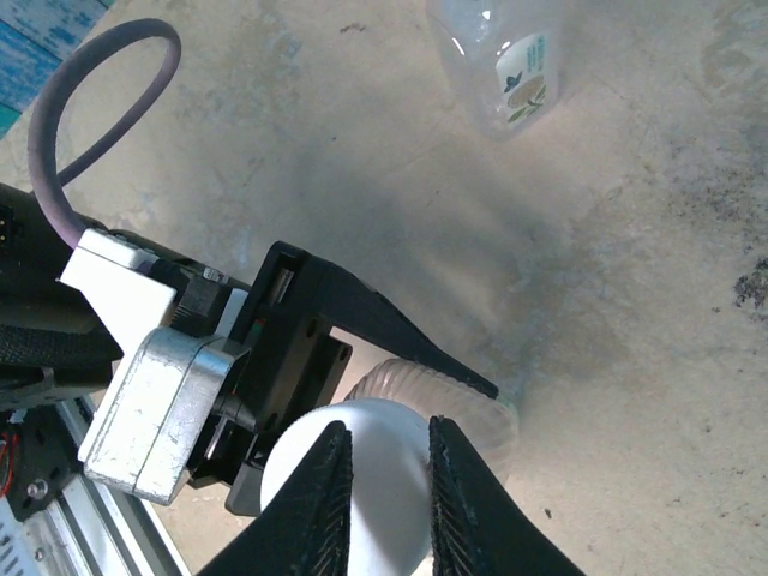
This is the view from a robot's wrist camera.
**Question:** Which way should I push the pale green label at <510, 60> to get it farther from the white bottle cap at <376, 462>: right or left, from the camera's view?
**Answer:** Right

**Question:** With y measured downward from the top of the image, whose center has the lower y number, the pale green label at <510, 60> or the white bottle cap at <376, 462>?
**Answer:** The pale green label

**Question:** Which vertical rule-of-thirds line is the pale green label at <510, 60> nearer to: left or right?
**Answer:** Right

